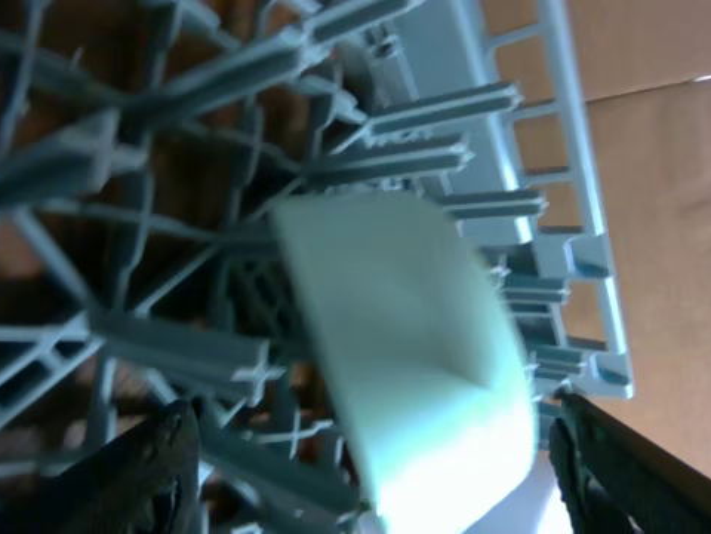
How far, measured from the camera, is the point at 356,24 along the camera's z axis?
15.8 cm

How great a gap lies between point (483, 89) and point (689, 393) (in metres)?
0.321

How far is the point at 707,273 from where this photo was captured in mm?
299

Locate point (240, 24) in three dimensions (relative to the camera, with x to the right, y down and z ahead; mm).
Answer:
(-48, -102, 203)

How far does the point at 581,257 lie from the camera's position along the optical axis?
0.945 feet

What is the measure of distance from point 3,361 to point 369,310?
10.7cm

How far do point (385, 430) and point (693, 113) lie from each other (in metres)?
0.258

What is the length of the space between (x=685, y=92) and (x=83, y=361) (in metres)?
0.299

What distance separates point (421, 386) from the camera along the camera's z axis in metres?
0.102

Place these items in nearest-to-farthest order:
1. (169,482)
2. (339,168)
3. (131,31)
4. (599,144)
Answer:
(169,482) → (131,31) → (339,168) → (599,144)

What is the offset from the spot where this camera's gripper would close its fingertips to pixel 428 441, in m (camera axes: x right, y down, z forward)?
(0.013, 0.002, 0.005)

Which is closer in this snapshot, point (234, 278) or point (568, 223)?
point (234, 278)

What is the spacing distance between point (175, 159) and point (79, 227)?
4.3 centimetres

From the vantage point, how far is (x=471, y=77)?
0.251 meters

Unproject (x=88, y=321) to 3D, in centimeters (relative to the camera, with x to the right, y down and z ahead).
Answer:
(-8.1, 1.6, 14.7)

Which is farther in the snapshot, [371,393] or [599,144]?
[599,144]

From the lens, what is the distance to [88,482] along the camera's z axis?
0.065 m

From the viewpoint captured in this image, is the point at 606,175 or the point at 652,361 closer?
the point at 606,175

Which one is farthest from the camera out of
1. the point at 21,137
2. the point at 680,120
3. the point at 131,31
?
the point at 680,120

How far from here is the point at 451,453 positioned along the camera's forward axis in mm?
102

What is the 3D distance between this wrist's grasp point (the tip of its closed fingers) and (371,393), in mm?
9

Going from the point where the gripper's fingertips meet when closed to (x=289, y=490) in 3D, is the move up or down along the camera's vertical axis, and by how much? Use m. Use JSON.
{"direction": "down", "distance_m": 0.029}

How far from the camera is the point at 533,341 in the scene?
0.338 metres

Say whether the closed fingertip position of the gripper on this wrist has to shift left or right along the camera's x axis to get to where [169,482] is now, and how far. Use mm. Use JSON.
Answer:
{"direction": "left", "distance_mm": 35}

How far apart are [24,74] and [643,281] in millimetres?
356

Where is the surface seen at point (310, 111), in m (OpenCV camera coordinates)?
(-0.021, -0.073, 0.228)

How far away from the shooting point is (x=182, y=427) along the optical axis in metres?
0.091
